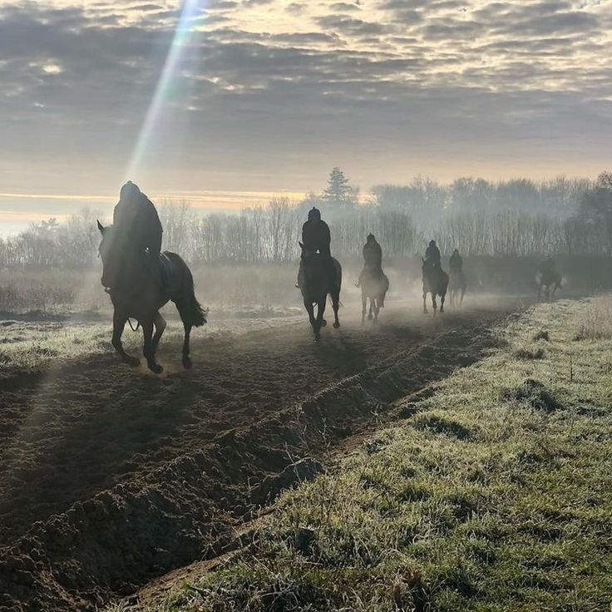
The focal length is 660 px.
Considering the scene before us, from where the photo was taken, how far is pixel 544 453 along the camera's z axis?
8070 millimetres

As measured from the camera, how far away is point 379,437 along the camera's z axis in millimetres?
8789

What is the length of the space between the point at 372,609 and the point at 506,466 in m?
3.78

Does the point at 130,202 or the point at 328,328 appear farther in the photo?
the point at 328,328

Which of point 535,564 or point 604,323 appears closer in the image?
point 535,564

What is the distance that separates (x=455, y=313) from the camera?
2761cm

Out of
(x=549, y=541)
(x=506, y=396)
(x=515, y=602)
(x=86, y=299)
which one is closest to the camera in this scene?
(x=515, y=602)

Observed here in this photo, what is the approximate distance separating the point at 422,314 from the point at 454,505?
20.2m

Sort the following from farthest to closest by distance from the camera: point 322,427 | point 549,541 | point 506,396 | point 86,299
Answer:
1. point 86,299
2. point 506,396
3. point 322,427
4. point 549,541

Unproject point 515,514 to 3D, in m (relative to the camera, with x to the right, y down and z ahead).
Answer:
(1.99, 1.98, 6.25)

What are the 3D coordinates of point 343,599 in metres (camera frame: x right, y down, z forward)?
(0.26, 2.04, 4.55)

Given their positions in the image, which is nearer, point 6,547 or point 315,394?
point 6,547

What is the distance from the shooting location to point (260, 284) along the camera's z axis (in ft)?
150

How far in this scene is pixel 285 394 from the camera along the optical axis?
10.7 meters

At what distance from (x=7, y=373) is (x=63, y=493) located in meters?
5.10

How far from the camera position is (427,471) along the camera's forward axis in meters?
7.40

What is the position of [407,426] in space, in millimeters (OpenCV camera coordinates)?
(1456, 1732, 9477)

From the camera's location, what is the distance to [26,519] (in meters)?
5.65

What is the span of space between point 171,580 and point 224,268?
47.0m

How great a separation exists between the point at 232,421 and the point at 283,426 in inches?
28.1

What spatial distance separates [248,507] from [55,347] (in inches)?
366

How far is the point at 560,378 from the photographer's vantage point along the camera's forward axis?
13.1 metres

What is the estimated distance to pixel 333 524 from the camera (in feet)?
18.6
